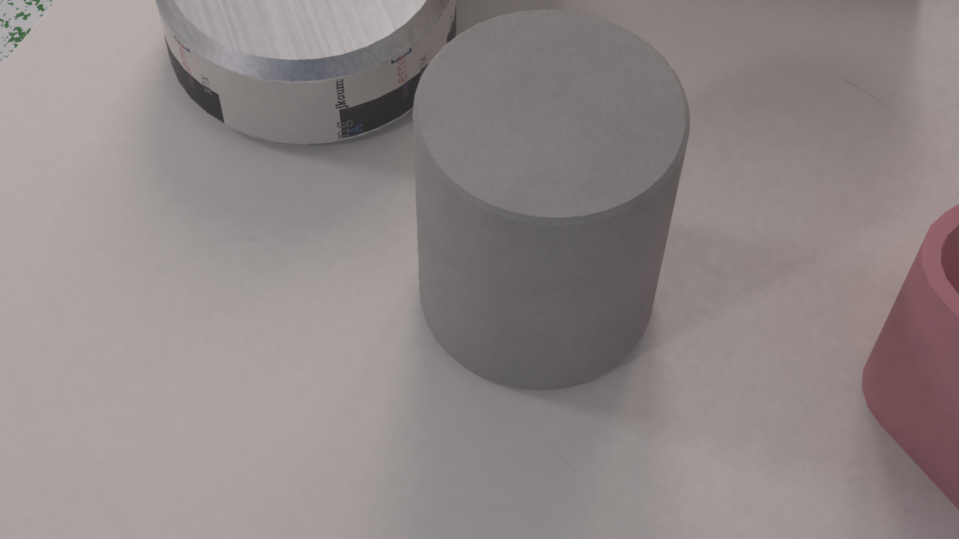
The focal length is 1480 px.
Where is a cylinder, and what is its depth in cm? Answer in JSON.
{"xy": [545, 194], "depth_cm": 31.8}
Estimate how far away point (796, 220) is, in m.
0.408
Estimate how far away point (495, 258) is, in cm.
33.1
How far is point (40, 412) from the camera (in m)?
0.373
